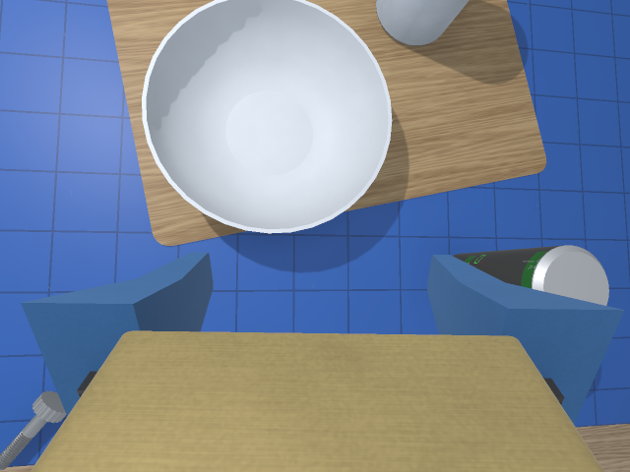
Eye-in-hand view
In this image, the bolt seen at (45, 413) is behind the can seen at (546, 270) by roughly 4.9 cm.
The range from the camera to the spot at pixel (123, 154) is 33.0 cm.
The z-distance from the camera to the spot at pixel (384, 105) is 31.5 cm.
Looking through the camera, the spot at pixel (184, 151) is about 31.5 cm away.
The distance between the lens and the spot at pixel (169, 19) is 34.5 cm.
